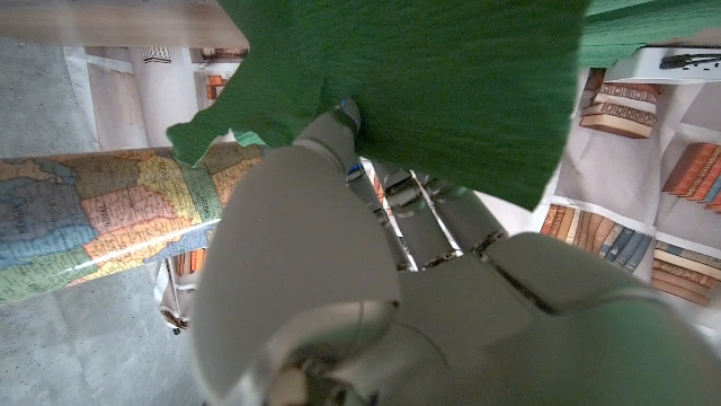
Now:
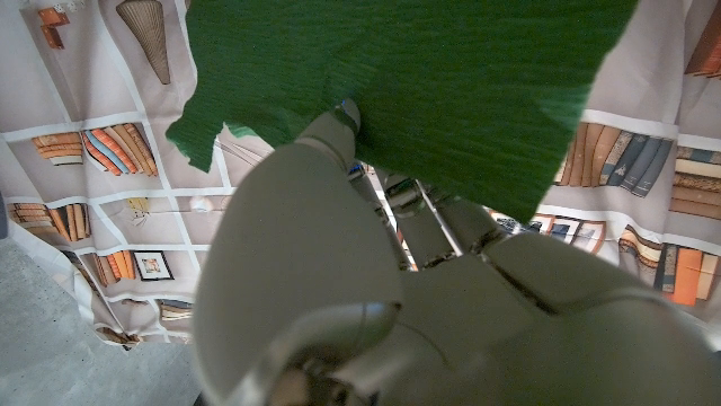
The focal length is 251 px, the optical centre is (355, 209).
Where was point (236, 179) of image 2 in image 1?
hidden
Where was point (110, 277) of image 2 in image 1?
[187, 269]
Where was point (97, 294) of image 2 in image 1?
[170, 281]
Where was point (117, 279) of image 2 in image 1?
[192, 271]
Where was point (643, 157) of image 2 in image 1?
[630, 245]
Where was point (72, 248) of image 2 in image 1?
hidden
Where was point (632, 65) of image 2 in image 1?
[623, 182]
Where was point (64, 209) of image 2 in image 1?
hidden
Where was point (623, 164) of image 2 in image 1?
[616, 247]
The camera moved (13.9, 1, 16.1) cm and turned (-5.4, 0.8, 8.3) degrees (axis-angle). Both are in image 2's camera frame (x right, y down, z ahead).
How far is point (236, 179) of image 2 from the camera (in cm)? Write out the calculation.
Same point in image 1: hidden, so can't triangulate
Depth by eye ≈ 54.0 cm
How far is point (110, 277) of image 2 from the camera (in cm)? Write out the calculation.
Same point in image 1: (187, 269)
Lens distortion: small
Without the rotation = (187, 269) rotated by (5.4, -0.8, -8.3) degrees = (194, 268)
Disparity in x = 194 - 110 = 84 px
Pixels from centre = 194 - 355 = -161 px
Depth = (focal length * move right - pixels from centre * move ahead) / disparity = (251 * 13.9 - (-161) * 16.1) / 84 = (3488.9 - (-2592.1)) / 84 = 6081 / 84 = 72.4 cm
